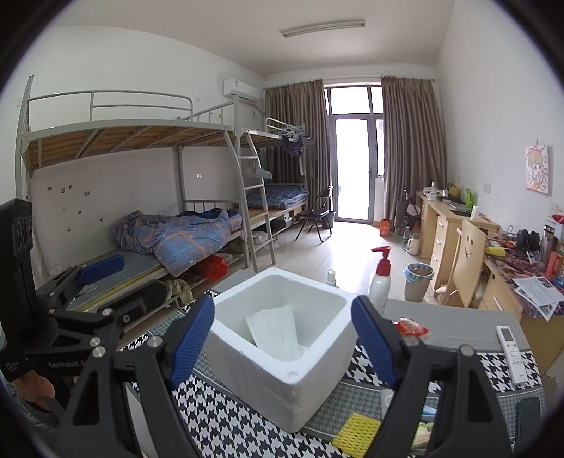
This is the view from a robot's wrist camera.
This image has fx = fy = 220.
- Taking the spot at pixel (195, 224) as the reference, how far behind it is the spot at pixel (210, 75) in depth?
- ~0.81 m
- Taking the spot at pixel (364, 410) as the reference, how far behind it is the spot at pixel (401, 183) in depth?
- ~2.93 m
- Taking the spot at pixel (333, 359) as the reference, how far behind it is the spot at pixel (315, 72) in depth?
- ~2.97 m
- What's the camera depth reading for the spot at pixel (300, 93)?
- ~3.42 m
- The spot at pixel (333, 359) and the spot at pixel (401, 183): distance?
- ~3.71 m
